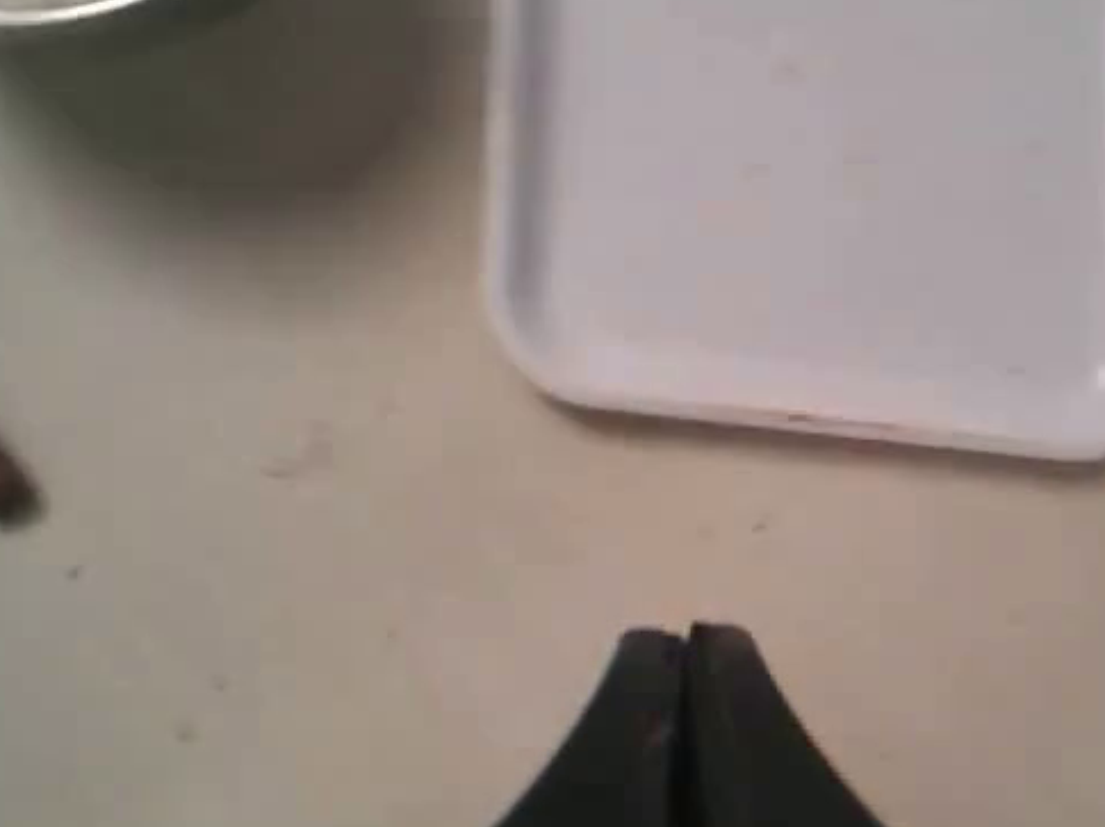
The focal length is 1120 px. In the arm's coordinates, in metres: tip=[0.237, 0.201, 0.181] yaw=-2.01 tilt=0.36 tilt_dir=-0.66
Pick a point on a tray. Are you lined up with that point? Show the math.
Tray: at (837, 165)
Spot straight below the gripper: (621, 517)
Gap right in the image ≈ 0.060 m
Gap up in the image ≈ 0.102 m
Image right, in the arm's axes = (cos(yaw), sin(yaw)) = (cos(-2.01), sin(-2.01)) = (-0.425, -0.905)
Image up, in the arm's axes = (-sin(yaw), cos(yaw)) = (0.905, -0.425)
Move = gap right × image right + gap up × image up = 0.060 × (-0.425, -0.905) + 0.102 × (0.905, -0.425) = (0.067, -0.098) m
New position = tip + move = (0.237, 0.201) + (0.067, -0.098) = (0.304, 0.103) m
Distance to move = √(0.067² + (-0.098)²) = 0.119 m
Lined up (within 0.02 m)? 0.119 ≥ 0.02, so no
